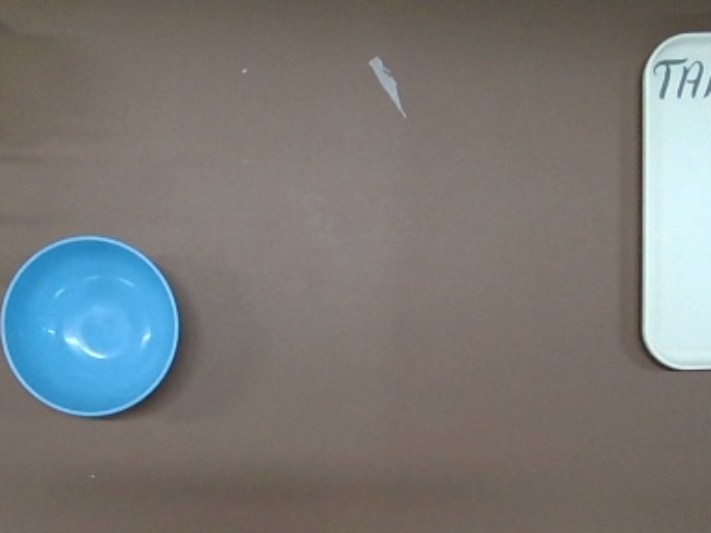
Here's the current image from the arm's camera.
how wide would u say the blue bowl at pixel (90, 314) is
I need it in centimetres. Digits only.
13.5

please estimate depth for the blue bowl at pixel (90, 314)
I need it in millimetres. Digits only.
572

